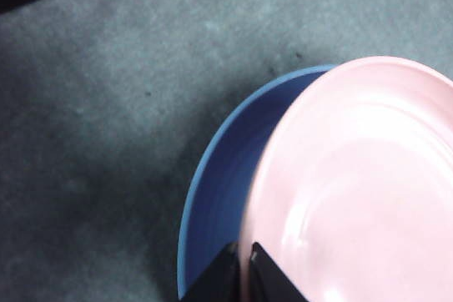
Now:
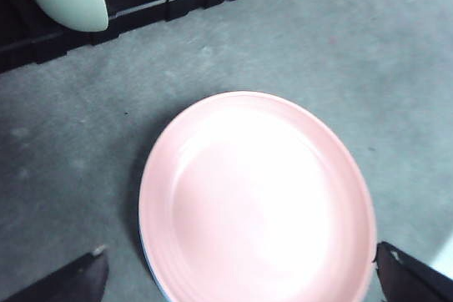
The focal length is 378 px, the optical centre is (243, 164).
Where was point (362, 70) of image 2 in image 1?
out of view
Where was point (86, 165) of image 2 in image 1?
[88, 187]
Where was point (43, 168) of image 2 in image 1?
[17, 198]
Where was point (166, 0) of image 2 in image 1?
out of view
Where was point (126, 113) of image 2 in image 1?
[148, 93]
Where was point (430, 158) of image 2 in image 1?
out of view
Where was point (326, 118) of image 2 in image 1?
hidden
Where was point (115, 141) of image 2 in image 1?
[134, 142]
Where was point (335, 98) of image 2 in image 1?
[443, 58]
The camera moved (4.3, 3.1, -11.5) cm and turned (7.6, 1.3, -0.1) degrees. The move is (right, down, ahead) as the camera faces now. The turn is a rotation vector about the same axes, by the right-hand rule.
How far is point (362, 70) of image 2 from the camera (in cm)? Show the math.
Same point in image 1: out of view, so can't triangulate
Depth by eye ≈ 44.2 cm
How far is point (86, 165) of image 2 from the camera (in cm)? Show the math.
Same point in image 1: (88, 187)
Lens distortion: small
Without the rotation = (88, 187) rotated by (-7.6, -1.3, 0.1) degrees = (75, 238)
Shift in y = 238 - 165 = 73 px
Pixels from centre = 238 - 164 = 74 px
Depth = (focal length × move down - pixels from centre × move ahead) / shift = (378 × 3.1 - 74 × (-11.5)) / 73 = (1171.8 - (-851)) / 73 = 2022.8 / 73 = 27.7 cm
